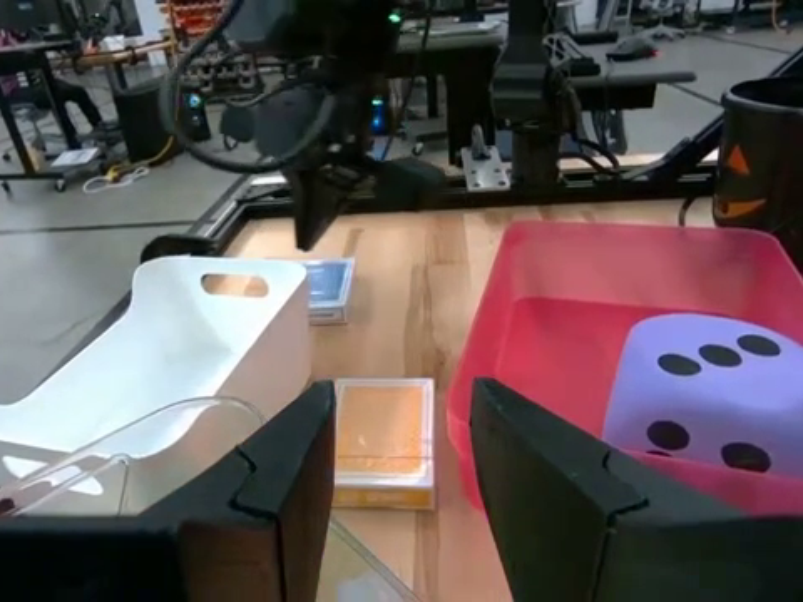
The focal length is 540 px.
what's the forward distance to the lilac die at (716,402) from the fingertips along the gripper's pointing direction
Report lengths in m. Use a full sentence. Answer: The lilac die at (716,402) lies ahead of the gripper tips, along the gripper axis, by 0.104m.
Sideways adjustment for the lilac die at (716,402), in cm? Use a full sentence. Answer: Seen from the wrist camera, the lilac die at (716,402) is offset from the fingertips by 14.2cm to the right.
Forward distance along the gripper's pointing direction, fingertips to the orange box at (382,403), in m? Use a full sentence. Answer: The axial distance from the jaws to the orange box at (382,403) is 0.203m.
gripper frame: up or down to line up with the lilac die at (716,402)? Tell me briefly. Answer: Move down.
